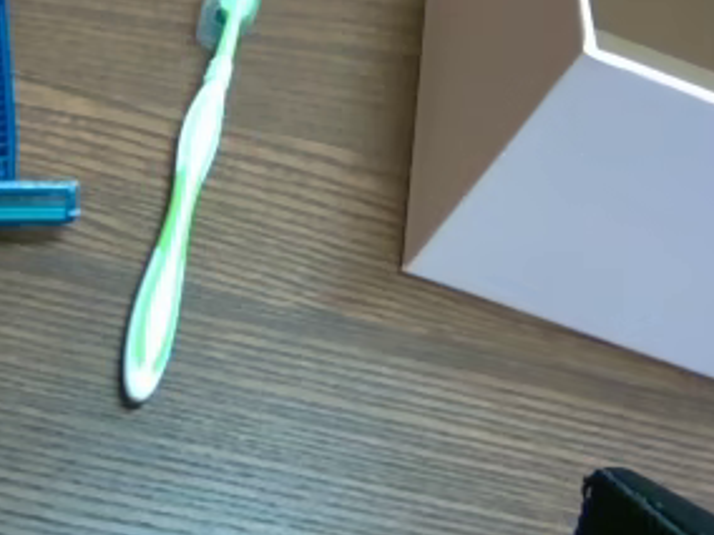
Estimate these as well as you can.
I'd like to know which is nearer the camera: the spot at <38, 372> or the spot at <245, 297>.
spot at <38, 372>
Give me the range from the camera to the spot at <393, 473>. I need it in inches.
9.5
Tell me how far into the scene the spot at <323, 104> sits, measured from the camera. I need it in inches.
12.5
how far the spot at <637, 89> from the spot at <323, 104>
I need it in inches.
5.2
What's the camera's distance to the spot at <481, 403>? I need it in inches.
10.5
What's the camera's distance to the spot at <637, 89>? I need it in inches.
8.3
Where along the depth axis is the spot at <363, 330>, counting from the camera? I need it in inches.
10.4
